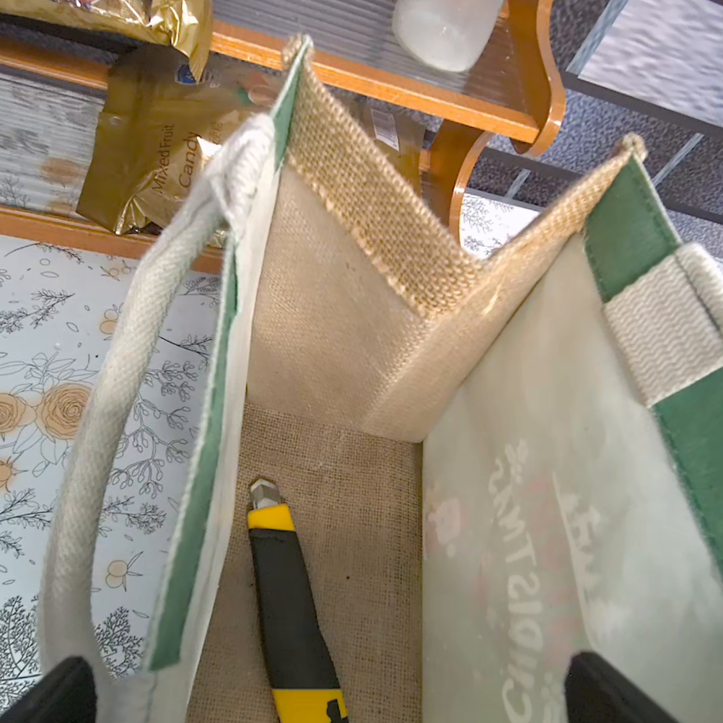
sideways and vertical correction to aim the gripper at the black-and-yellow knife near <309, 699>?
Approximately 8 millimeters to the left and 175 millimeters down.
how far till the fingertips are even with the black-and-yellow knife near <309, 699>
Roughly 110 millimeters ahead of the tips.
